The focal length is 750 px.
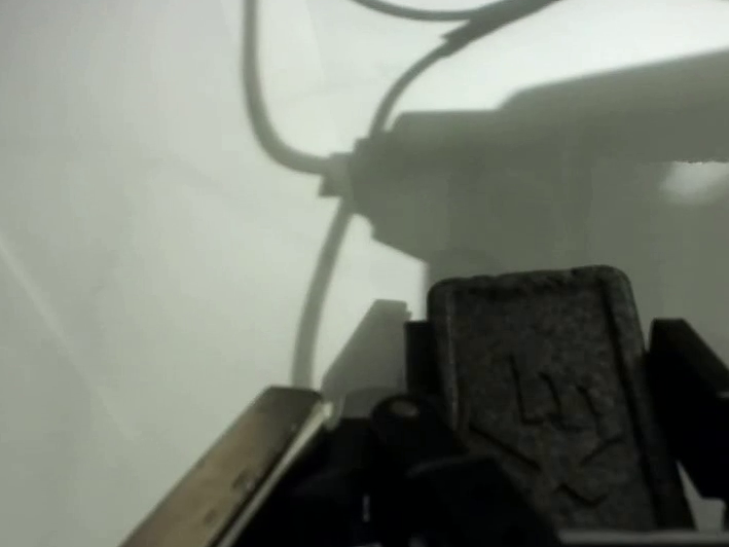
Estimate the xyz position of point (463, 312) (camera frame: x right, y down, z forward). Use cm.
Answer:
(2.2, 0.8, 16.4)

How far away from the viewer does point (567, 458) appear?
0.143m

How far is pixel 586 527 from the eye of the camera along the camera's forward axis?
0.135 m

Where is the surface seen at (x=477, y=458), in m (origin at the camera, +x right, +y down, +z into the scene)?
(0.016, 0.025, 0.102)

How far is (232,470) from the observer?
0.105 metres

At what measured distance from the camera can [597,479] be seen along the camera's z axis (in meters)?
0.140

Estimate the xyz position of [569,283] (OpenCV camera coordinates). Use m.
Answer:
(0.046, 0.002, 0.167)

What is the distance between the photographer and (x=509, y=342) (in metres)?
0.159

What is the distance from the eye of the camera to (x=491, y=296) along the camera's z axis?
0.543 feet

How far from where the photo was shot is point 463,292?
0.167 m

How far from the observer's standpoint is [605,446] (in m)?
0.144

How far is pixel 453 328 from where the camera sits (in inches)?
6.38
